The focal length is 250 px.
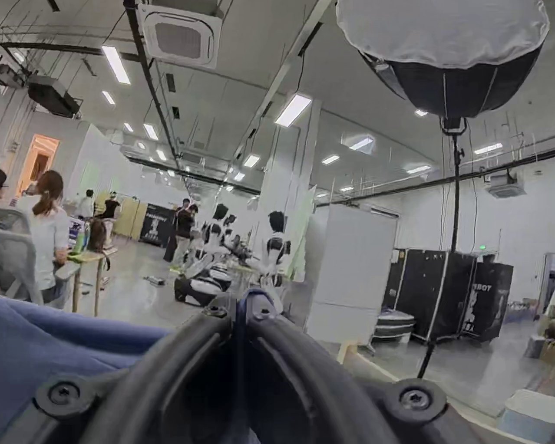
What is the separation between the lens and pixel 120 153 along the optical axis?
653.8 centimetres

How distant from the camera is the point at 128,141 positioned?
22.207 feet

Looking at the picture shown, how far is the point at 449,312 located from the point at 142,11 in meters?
5.924

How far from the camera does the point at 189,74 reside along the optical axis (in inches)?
217.87

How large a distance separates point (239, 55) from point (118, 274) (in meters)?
5.206

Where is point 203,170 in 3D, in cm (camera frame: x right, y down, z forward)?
(-245.5, -169.4, 787.3)

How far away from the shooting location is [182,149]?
7.768 meters

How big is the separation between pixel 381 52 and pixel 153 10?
2717 mm

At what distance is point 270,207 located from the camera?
600.0 cm

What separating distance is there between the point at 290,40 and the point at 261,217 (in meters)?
4.006

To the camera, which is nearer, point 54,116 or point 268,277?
point 268,277

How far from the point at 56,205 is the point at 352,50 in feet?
17.146

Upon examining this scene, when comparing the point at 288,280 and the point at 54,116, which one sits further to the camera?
the point at 54,116

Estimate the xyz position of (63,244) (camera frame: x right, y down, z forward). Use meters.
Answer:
(-1.246, 0.181, 1.092)

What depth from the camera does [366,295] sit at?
3.017 metres

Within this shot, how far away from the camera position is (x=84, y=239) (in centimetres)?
142.2

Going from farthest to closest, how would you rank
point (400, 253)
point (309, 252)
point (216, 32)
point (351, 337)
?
point (400, 253) → point (309, 252) → point (351, 337) → point (216, 32)

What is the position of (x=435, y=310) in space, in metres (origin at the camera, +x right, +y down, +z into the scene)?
(2.361, 1.373, 3.124)

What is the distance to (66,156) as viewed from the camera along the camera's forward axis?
4757 millimetres

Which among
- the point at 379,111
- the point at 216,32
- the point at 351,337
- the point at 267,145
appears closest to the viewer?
the point at 216,32

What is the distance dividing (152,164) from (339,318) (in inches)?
279.92

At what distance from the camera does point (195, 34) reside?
2.156 metres

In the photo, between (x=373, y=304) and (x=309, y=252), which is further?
(x=309, y=252)
